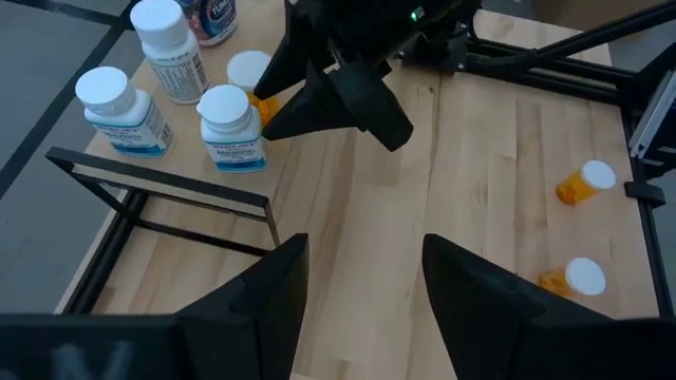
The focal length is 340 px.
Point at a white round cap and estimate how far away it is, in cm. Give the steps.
Pixel: (585, 278)
Edges: (565, 276), (604, 276)
Size in the image = 604 − 565 = 39 px
Physical size ≈ 4.7 cm
Depth = focal length × physical size / size in the image = 340 × 4.7 / 39 = 41.0 cm
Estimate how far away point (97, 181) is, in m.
0.327
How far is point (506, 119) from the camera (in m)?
0.589
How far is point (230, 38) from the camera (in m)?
0.414
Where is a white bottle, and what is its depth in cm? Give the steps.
Pixel: (170, 46)
Edges: (148, 61), (196, 38)
Size in the image = √((196 − 148)² + (61 − 38)²) = 53 px
Physical size ≈ 4.9 cm
Depth = focal length × physical size / size in the image = 340 × 4.9 / 53 = 31.4 cm
